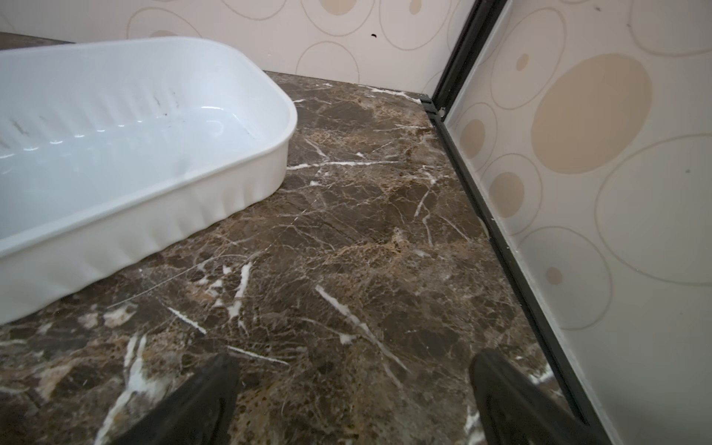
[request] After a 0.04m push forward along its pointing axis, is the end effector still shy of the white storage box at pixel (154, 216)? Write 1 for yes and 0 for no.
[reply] 1
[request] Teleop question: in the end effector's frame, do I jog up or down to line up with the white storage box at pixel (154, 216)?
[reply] Up.
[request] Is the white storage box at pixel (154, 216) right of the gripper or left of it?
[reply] Left.
